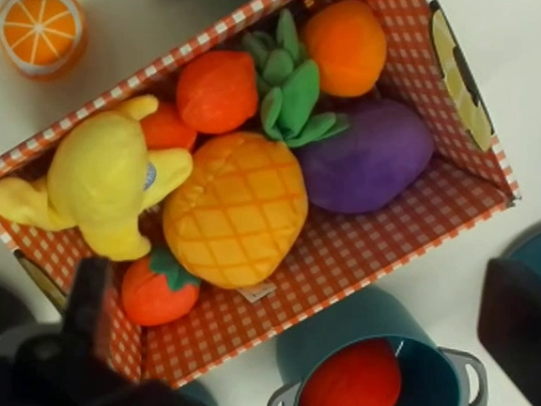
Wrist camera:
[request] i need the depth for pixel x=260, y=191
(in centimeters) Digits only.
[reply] 40.2
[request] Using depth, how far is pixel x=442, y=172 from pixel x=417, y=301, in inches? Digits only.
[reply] 5.6
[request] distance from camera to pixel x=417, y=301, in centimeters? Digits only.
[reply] 55.9
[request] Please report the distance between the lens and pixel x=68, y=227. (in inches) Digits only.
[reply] 16.0
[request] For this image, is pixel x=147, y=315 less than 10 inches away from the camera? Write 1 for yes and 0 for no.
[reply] 0
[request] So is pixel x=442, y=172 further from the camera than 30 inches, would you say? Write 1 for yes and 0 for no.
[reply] 0
